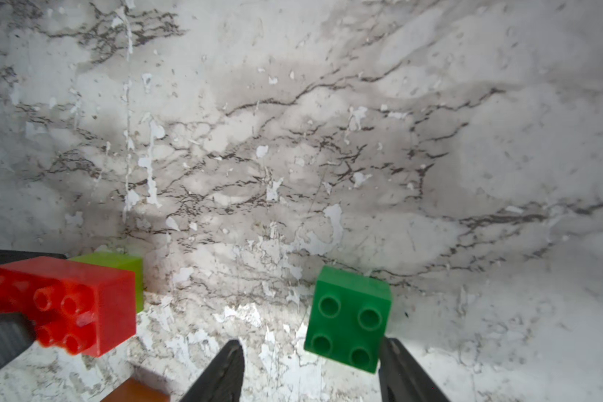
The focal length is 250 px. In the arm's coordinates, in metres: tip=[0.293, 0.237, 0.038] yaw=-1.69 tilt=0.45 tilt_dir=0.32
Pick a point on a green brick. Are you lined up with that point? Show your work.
Green brick: at (351, 306)
Going straight down, the gripper lands at: (309, 349)
Error right in the picture ≈ 0.017 m
Error up in the picture ≈ 0.018 m
Picture right, in the arm's axes = (cos(yaw), sin(yaw)) = (cos(-1.69), sin(-1.69)) = (-0.119, -0.993)
Picture up, in the arm's axes = (-sin(yaw), cos(yaw)) = (0.993, -0.119)
Move = error right × picture right + error up × picture up = 0.017 × (-0.119, -0.993) + 0.018 × (0.993, -0.119) = (0.016, -0.019) m
New position = tip + move = (0.293, 0.237) + (0.016, -0.019) = (0.309, 0.218) m
Distance to move = √(0.016² + (-0.019)²) = 0.025 m
Lined up (within 0.02 m)? 0.025 ≥ 0.02, so no
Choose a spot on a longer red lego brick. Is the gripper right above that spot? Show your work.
Longer red lego brick: at (75, 298)
Going straight down, the gripper lands at: (309, 349)
Error right in the picture ≈ -0.096 m
Error up in the picture ≈ 0.018 m
Picture right, in the arm's axes = (cos(yaw), sin(yaw)) = (cos(-1.69), sin(-1.69)) = (-0.119, -0.993)
Picture up, in the arm's axes = (-sin(yaw), cos(yaw)) = (0.993, -0.119)
Move = error right × picture right + error up × picture up = -0.096 × (-0.119, -0.993) + 0.018 × (0.993, -0.119) = (0.029, 0.093) m
New position = tip + move = (0.293, 0.237) + (0.029, 0.093) = (0.322, 0.330) m
Distance to move = √(0.029² + 0.093²) = 0.097 m
Lined up (within 0.02 m)? 0.097 ≥ 0.02, so no
